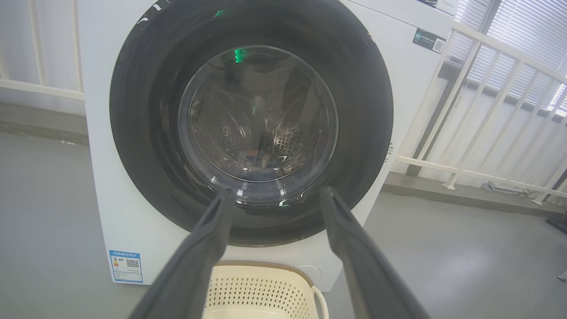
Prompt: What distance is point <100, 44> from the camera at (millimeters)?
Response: 311 millimeters

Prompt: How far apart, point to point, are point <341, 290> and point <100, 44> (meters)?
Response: 0.838 meters

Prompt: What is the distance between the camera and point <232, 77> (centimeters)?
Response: 37.5 centimeters

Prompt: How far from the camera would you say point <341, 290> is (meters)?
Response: 0.693 meters

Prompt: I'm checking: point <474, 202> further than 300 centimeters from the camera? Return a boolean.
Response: false

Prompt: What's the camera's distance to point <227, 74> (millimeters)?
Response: 371 millimeters

